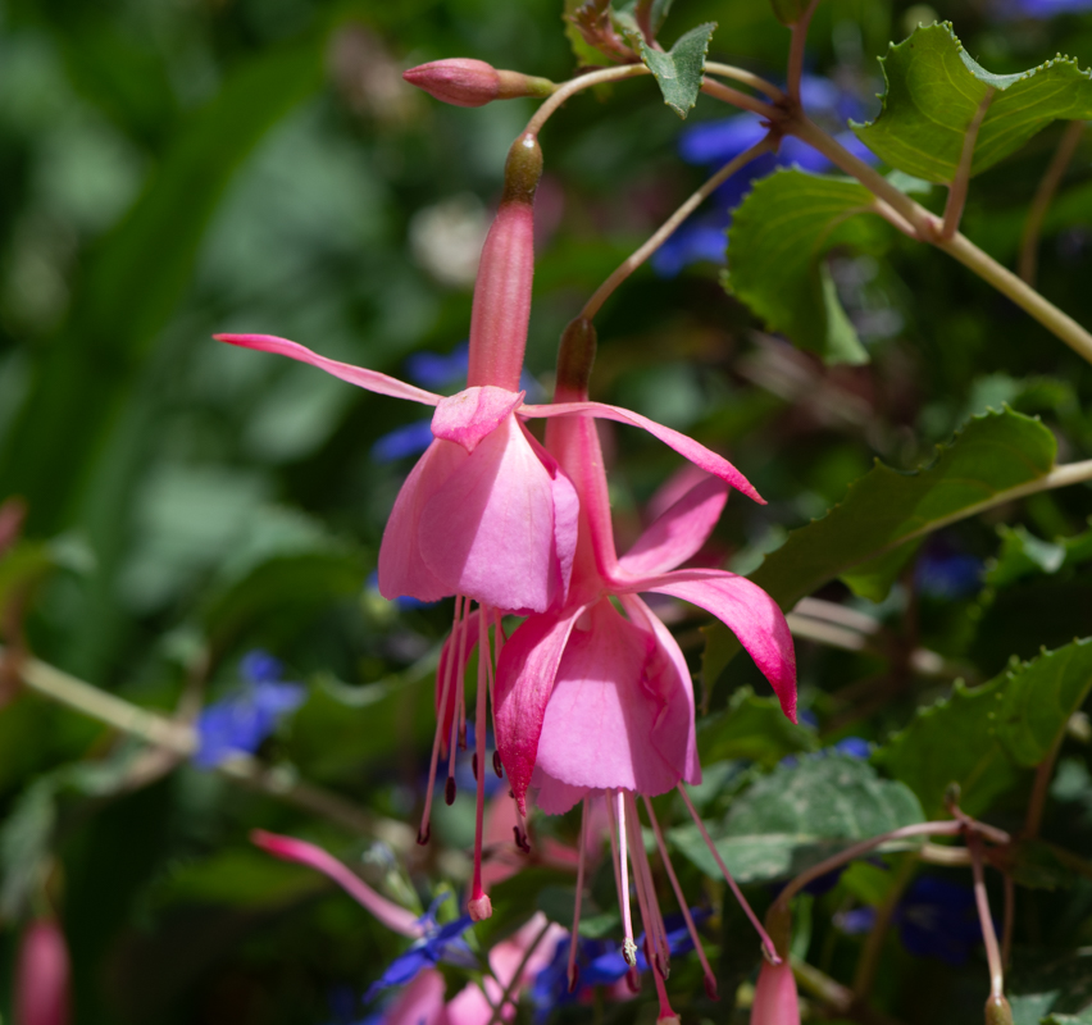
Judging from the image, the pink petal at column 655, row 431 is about 3 cm long.
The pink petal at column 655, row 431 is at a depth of 19 cm.
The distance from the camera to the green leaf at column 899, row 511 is 24 cm.
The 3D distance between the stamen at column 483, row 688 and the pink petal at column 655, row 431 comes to 4 cm.
